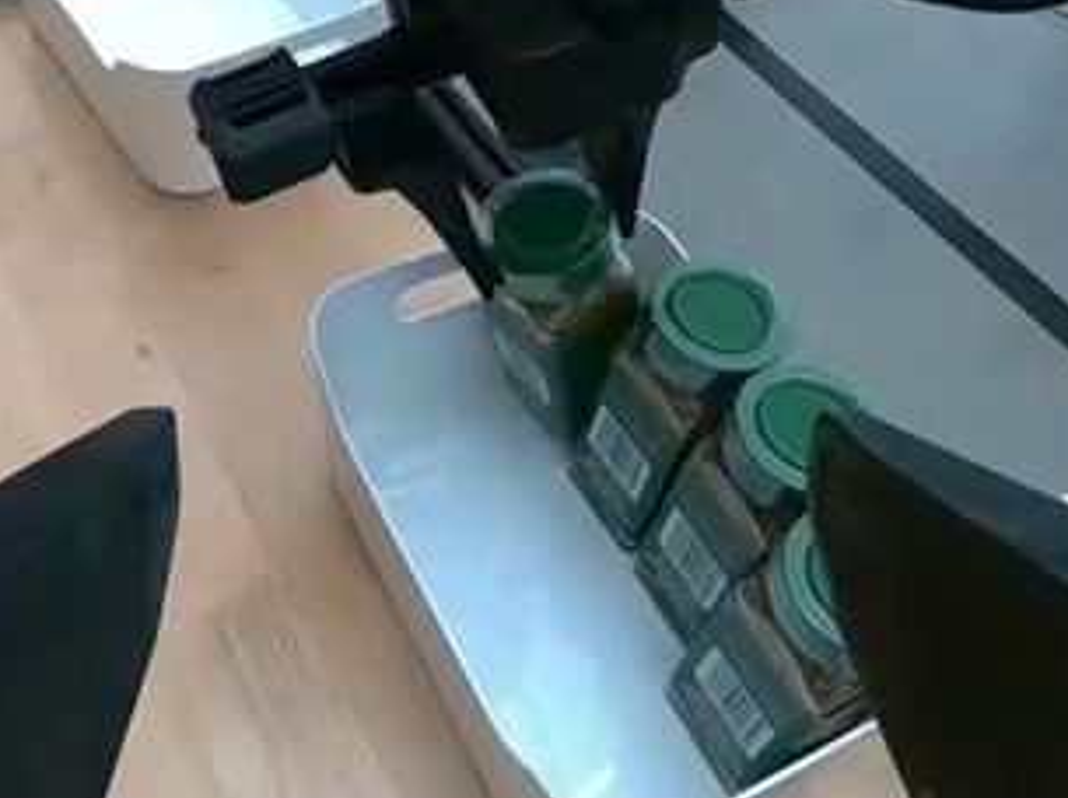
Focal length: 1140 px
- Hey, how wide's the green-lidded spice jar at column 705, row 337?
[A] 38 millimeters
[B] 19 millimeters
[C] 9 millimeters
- A
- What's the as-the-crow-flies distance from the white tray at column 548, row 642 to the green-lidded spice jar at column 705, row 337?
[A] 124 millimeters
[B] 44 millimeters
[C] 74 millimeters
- A
